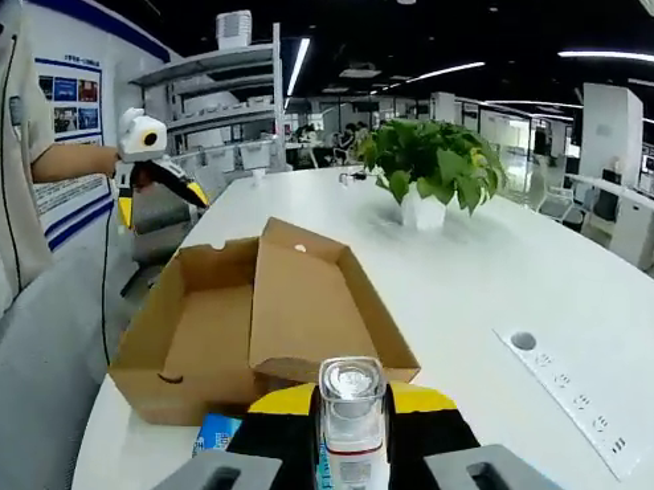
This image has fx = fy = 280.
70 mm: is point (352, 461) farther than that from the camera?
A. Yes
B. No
A

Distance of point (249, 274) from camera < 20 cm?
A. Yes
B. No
B

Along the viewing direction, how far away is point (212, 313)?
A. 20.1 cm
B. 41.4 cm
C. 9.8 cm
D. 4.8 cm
B

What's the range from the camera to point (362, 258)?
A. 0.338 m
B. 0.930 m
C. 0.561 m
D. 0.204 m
C

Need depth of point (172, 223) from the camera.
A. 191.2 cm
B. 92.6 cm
A

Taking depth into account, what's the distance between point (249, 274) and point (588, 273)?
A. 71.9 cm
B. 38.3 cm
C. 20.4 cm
A

